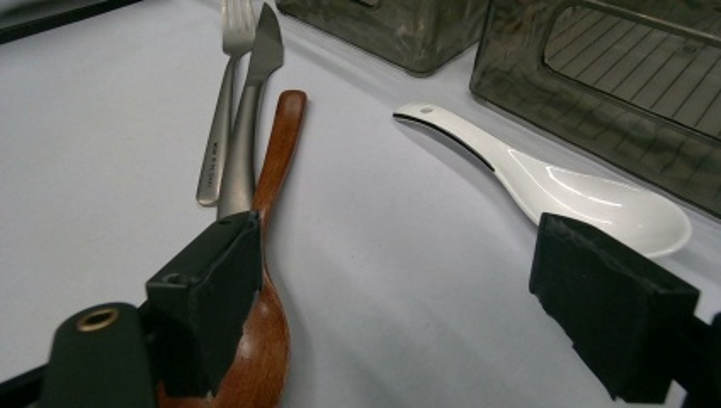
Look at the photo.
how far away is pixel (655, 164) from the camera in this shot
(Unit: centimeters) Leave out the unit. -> 15.4
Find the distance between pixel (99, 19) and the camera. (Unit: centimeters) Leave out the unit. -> 29.7
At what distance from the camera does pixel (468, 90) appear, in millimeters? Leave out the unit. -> 210
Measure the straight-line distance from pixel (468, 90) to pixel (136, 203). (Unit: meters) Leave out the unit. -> 0.181
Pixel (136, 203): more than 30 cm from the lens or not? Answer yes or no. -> no
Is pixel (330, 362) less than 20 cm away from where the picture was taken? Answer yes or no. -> yes
